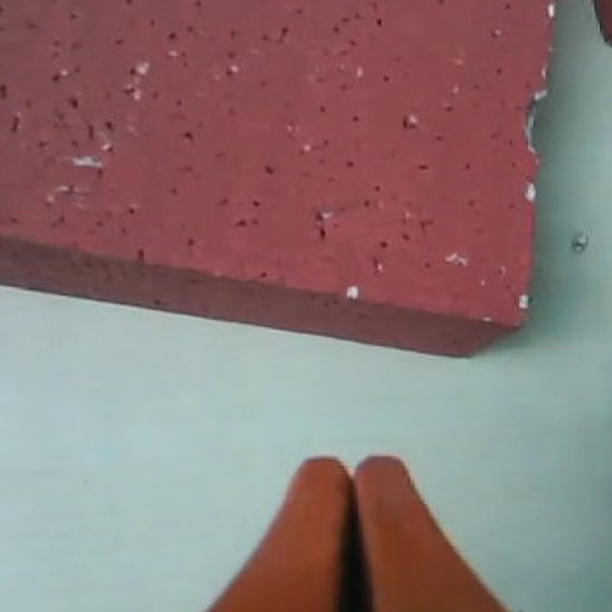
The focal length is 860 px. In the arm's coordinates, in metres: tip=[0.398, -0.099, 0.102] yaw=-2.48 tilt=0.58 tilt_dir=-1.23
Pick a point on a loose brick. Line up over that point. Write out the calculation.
Loose brick: pixel (168, 109)
Where the gripper would land: (260, 493)
Gap right in the picture ≈ -0.027 m
Gap up in the picture ≈ 0.089 m
Picture right, in the arm's axes = (cos(yaw), sin(yaw)) = (cos(-2.48), sin(-2.48)) = (-0.789, -0.614)
Picture up, in the arm's axes = (-sin(yaw), cos(yaw)) = (0.614, -0.789)
Move = gap right × picture right + gap up × picture up = -0.027 × (-0.789, -0.614) + 0.089 × (0.614, -0.789) = (0.076, -0.054) m
Target = tip + move = (0.398, -0.099) + (0.076, -0.054) = (0.474, -0.153) m
Distance to move = √(0.076² + (-0.054)²) = 0.093 m
Lined up to begin with (within 0.02 m)? 0.093 ≥ 0.02, so no
